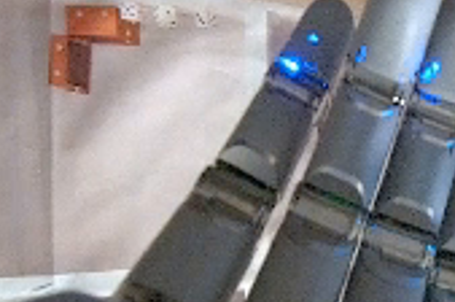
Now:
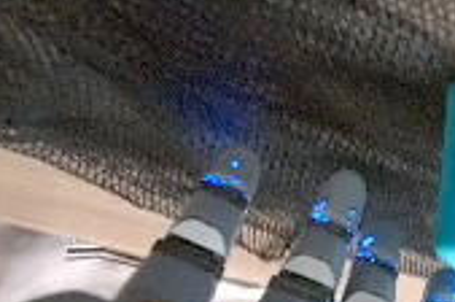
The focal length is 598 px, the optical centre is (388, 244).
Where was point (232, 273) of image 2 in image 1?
out of view
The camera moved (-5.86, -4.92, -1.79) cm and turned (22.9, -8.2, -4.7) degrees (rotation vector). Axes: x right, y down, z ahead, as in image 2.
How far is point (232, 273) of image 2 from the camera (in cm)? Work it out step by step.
In image 1: out of view, so can't triangulate
Estimated depth ~ 45.6 cm
